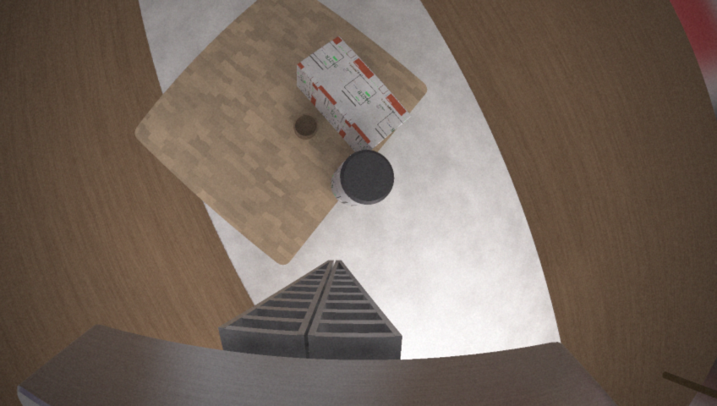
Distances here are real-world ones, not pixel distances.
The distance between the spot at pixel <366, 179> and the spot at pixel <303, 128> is 16.6 centimeters.
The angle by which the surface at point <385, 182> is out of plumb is 89 deg.
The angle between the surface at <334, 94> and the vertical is 90 deg.
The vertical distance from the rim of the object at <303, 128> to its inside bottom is 1.4 centimeters.
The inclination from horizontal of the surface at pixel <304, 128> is 0 deg.
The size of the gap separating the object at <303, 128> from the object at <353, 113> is 1.5 centimeters.
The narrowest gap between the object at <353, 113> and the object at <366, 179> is 1.0 centimeters.
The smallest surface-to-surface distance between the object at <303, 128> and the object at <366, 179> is 6.2 centimeters.
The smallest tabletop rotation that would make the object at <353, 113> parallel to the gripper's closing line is 48 deg.
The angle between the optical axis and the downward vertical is 10 deg.
